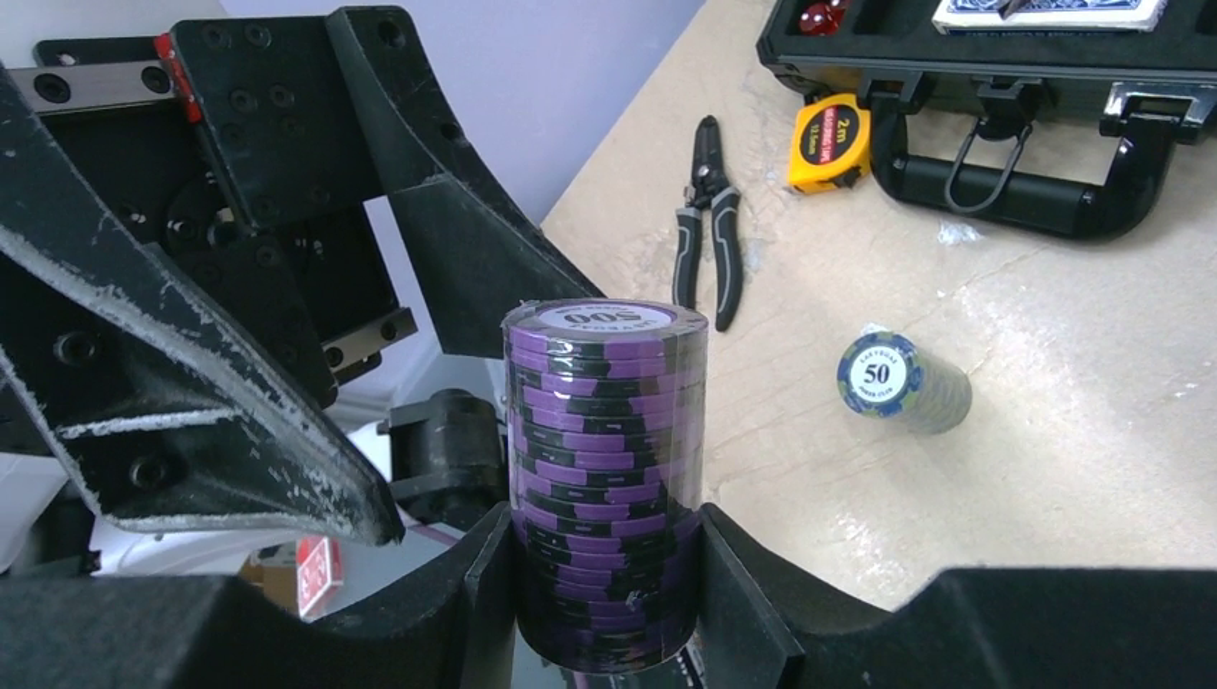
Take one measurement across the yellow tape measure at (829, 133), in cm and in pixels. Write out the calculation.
Real size ≈ 5.8 cm
Edges: (828, 189), (831, 96)
Apparent size = √((831 − 828)² + (189 − 96)²) = 93 px
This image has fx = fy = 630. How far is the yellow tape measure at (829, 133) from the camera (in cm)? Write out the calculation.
Distance from the camera = focal length × real size ÷ apparent size = 630 × 5.8 ÷ 93 = 39.3 cm
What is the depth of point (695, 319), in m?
0.117
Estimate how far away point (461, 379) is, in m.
0.693
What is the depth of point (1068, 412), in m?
0.282
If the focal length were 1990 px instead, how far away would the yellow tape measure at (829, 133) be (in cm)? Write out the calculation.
Distance from the camera = focal length × real size ÷ apparent size = 1990 × 5.8 ÷ 93 = 124.1 cm
